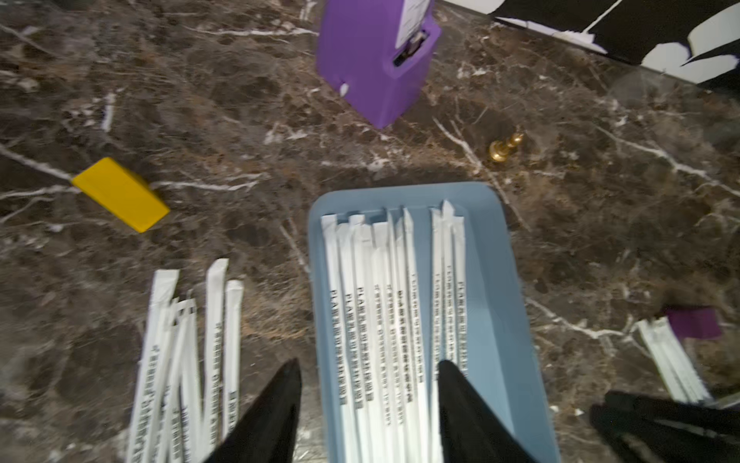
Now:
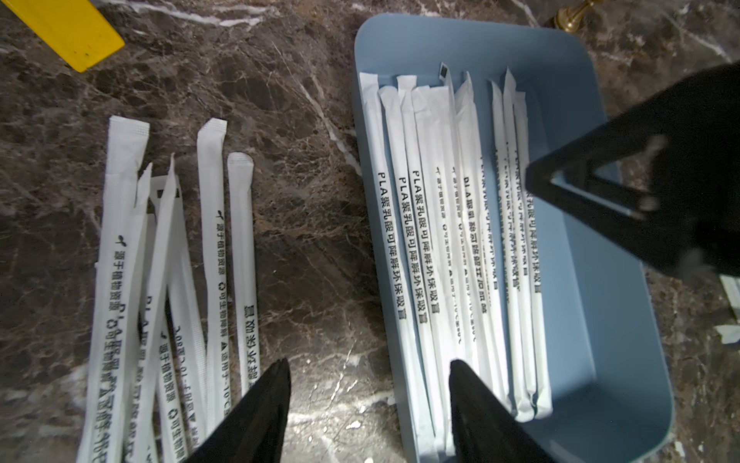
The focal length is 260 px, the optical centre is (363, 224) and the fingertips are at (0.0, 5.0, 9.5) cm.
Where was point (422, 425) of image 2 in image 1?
out of view
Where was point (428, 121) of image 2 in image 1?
[371, 249]
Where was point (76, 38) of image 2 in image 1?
[139, 212]
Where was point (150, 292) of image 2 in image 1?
[169, 382]
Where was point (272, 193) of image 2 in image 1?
[255, 307]
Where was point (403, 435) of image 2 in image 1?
out of view
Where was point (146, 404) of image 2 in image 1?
[160, 460]
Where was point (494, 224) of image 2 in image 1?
[424, 327]
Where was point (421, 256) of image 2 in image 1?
[360, 355]
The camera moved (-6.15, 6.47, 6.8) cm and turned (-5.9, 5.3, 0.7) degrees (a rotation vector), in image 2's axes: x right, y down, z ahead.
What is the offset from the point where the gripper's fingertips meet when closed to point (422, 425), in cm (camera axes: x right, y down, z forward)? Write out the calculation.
Match in image 1: out of view, so can't triangulate
Depth: about 15.9 cm
Right of the camera: about 3.6 cm
Down from the camera: about 11.5 cm
Offset = (right, down, depth) - fingertips = (3.6, 11.5, 15.9) - (0.0, 5.0, 9.5) = (3.6, 6.5, 6.4) cm
If I closed now, would that point be between the fingertips? no
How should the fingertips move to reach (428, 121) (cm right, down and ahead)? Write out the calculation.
Match in image 1: (371, 249)
Lens distortion: small, but non-square pixels can throw off triangulation
Depth: about 18.3 cm
Right of the camera: about 4.6 cm
Down from the camera: about -6.8 cm
Offset = (right, down, depth) - fingertips = (4.6, -6.8, 18.3) - (0.0, 5.0, 9.5) = (4.6, -11.8, 8.8) cm
If I closed now, would that point be between the fingertips? no
